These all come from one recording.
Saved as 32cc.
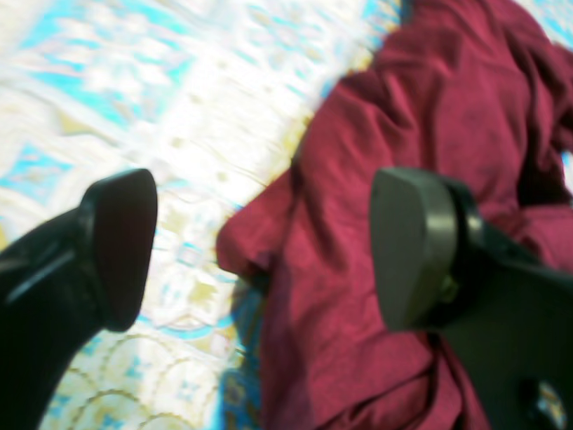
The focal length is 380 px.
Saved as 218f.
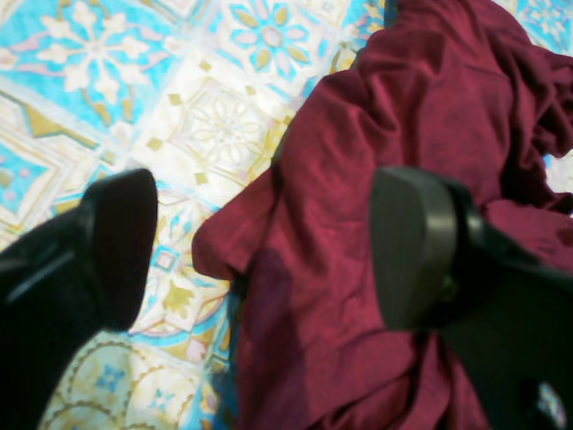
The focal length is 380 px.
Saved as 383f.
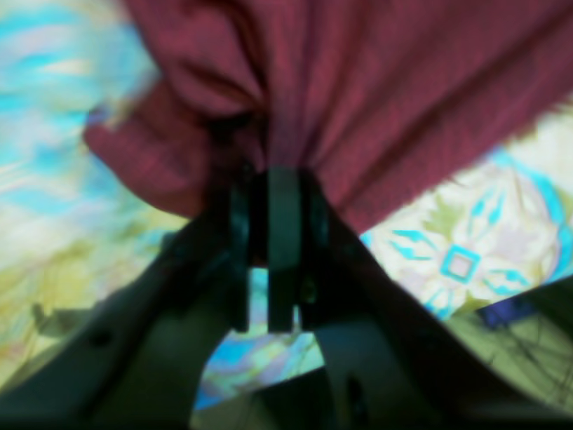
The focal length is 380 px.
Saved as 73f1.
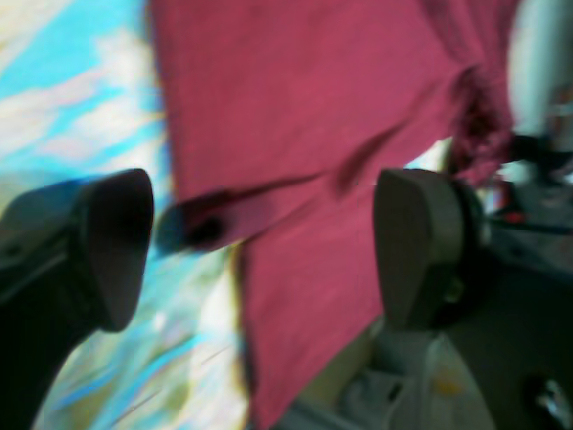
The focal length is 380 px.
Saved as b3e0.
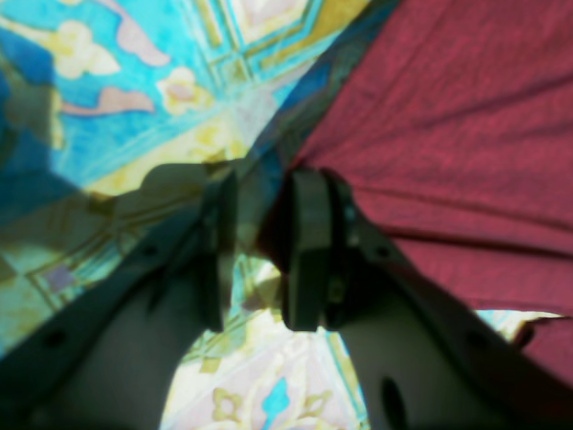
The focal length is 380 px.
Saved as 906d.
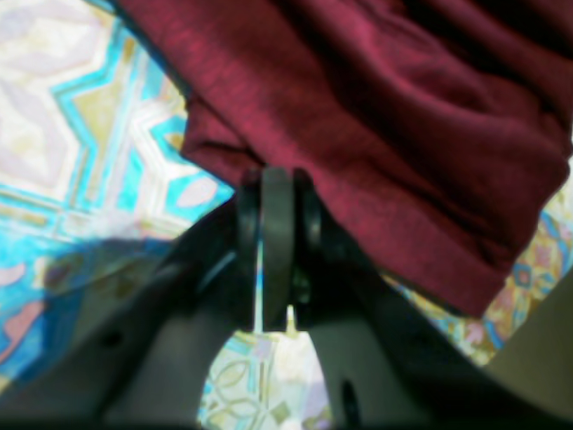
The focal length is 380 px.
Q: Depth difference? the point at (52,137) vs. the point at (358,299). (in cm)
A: about 5.0 cm
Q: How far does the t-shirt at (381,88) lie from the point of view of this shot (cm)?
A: about 17.2 cm
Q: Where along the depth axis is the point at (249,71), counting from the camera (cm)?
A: about 15.6 cm
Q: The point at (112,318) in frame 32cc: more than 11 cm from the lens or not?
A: no
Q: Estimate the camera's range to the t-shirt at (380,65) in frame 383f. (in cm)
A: about 12.2 cm
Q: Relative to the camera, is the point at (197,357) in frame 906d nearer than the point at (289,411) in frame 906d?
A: yes
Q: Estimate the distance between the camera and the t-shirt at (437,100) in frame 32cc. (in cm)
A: about 27.4 cm
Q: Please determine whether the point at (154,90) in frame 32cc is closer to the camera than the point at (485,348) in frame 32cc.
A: no
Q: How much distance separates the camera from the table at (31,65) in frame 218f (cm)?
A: about 20.5 cm
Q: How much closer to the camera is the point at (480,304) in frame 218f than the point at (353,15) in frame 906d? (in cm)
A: 9.7 cm
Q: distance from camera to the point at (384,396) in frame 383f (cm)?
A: about 6.4 cm
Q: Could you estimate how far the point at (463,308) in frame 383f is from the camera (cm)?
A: about 16.6 cm
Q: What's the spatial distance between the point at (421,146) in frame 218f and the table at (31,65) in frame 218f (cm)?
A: about 24.3 cm
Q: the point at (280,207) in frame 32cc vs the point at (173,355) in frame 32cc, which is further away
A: the point at (280,207) in frame 32cc
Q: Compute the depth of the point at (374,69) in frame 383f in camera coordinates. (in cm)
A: about 12.2 cm
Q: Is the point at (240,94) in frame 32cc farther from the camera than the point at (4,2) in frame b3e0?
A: yes
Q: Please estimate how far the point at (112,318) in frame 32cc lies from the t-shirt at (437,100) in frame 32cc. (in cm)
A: about 26.2 cm
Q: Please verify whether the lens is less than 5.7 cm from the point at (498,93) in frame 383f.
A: no
